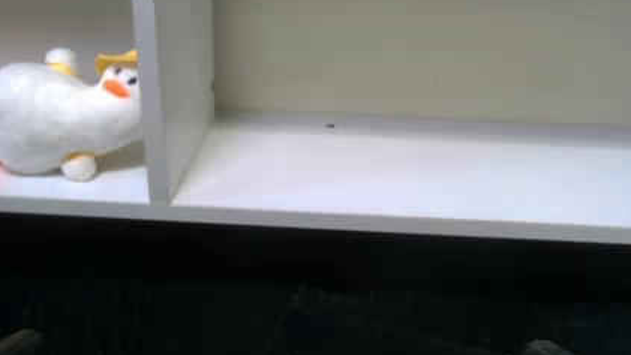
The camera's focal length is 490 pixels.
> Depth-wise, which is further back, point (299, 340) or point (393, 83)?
Point (393, 83)
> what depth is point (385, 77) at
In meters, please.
About 0.466 metres
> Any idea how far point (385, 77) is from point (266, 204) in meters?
About 0.212 metres
